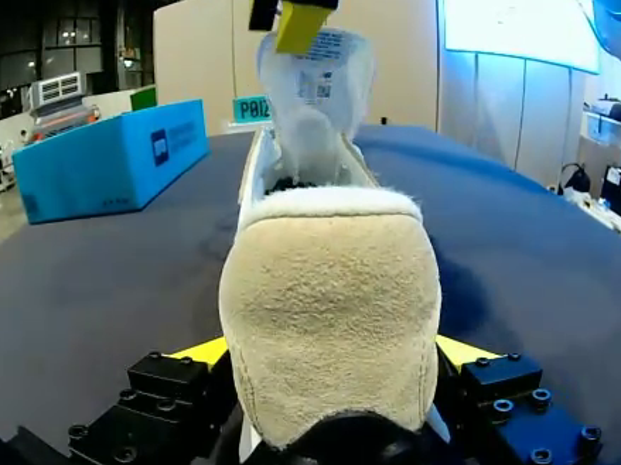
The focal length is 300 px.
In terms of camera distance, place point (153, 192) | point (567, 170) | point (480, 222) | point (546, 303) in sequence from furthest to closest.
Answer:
point (567, 170) > point (153, 192) > point (480, 222) > point (546, 303)

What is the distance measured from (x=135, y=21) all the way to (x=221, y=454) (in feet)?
24.88

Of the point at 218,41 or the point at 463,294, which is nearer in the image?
the point at 463,294

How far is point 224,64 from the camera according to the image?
2130 mm

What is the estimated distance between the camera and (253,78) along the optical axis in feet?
7.04

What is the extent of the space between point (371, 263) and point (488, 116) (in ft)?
8.14

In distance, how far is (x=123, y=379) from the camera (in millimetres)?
142

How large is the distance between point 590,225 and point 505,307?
0.820 feet

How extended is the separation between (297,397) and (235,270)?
3.4cm

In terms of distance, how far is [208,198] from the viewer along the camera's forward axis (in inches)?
16.15

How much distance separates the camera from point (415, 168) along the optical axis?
483mm

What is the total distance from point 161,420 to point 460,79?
91.31 inches

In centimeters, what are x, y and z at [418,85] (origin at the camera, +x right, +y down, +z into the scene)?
(75.3, -105.6, 185.6)

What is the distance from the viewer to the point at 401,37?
1717mm

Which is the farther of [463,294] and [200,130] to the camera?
[200,130]

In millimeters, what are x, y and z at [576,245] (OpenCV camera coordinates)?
(287, 16, 229)

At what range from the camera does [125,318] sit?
0.628ft

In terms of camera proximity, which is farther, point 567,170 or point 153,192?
point 567,170

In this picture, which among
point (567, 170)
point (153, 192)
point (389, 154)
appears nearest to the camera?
point (153, 192)

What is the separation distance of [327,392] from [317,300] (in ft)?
0.07

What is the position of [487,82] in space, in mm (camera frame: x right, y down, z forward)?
(1333, -1154, 1787)

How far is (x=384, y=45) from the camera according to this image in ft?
5.84

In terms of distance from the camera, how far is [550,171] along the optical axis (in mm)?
2005
